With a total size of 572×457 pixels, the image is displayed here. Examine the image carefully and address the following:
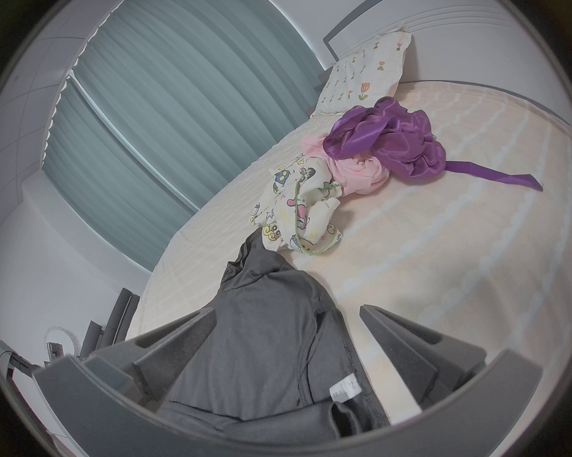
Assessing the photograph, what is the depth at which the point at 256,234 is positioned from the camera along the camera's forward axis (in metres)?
0.362

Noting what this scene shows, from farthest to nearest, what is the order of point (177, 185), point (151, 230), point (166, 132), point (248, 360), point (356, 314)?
point (151, 230) → point (177, 185) → point (166, 132) → point (248, 360) → point (356, 314)

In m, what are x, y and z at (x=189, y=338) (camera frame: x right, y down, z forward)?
(-0.046, 0.053, 0.059)

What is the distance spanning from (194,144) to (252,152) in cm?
54.4

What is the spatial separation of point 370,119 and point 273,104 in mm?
1298

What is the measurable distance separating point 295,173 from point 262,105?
126.9 cm

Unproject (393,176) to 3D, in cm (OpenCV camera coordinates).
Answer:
(19.3, -9.3, 24.4)

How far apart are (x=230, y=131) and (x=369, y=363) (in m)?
1.570

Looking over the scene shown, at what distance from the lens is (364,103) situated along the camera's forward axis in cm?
46.4

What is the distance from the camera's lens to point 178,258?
731 millimetres

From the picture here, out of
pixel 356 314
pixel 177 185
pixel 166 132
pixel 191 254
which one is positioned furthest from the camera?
pixel 177 185

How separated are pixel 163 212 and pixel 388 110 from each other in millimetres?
2022

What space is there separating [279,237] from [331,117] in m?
0.793

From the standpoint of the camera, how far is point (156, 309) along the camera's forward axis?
20.30 inches

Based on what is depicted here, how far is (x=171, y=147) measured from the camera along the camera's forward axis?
3.795 feet

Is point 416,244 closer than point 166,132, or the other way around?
point 416,244

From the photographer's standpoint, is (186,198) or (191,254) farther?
(186,198)

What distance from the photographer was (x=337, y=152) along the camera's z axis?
9.78 inches

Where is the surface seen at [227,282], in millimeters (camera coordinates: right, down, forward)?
(-124, 115, 315)

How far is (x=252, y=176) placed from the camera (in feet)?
2.727

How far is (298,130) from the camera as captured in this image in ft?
3.049

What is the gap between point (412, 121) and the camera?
0.184 m

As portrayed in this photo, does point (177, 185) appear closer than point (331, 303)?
No
